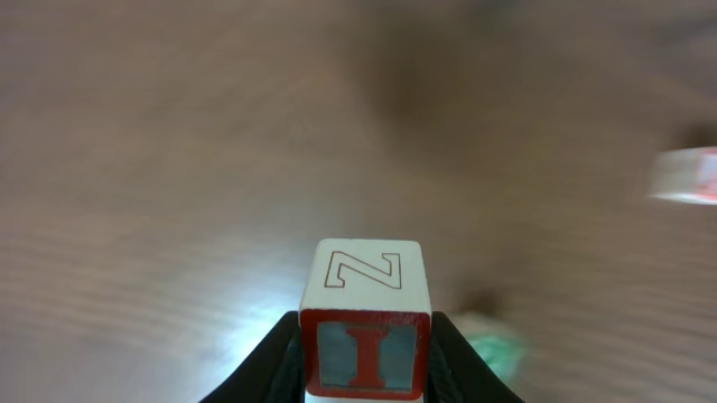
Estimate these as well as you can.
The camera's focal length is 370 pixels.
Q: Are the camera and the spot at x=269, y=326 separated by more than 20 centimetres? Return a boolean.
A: True
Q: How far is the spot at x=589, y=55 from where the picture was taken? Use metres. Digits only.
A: 0.231
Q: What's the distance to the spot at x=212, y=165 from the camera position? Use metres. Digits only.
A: 0.231
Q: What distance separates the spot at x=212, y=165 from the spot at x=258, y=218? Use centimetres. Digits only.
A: 4.5
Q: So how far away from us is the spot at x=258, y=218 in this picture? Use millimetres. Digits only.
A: 233
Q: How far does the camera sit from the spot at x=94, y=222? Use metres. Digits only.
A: 0.232
